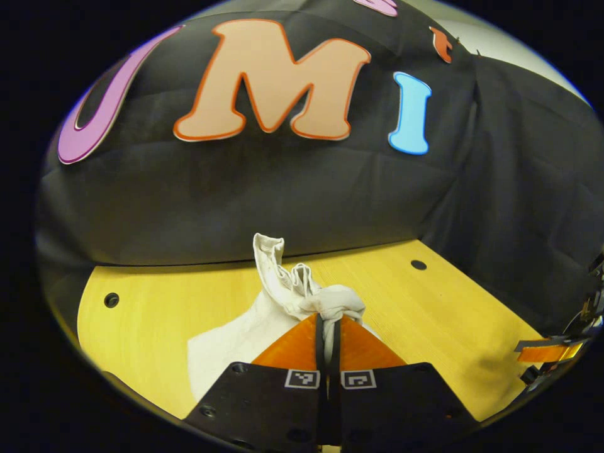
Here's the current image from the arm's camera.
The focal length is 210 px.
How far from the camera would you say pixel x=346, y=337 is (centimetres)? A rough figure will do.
I'd say 10 centimetres.
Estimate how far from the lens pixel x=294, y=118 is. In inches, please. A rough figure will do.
13 inches or so.
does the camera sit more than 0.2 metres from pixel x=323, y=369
No.
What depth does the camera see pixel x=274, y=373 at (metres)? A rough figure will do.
Pixel x=274, y=373 sits about 0.07 metres away.
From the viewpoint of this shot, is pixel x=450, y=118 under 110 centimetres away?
Yes.
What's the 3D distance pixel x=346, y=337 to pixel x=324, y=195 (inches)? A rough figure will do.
Looks like 15 inches.
